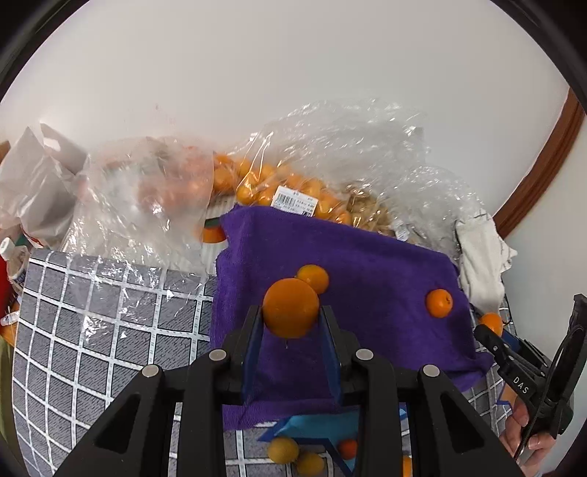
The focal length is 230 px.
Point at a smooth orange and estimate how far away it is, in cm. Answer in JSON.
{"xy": [290, 302], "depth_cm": 11.4}
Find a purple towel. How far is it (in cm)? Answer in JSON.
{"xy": [382, 279], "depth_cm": 29.0}
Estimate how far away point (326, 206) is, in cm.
30.5
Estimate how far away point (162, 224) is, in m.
0.212
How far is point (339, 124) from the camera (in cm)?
27.5
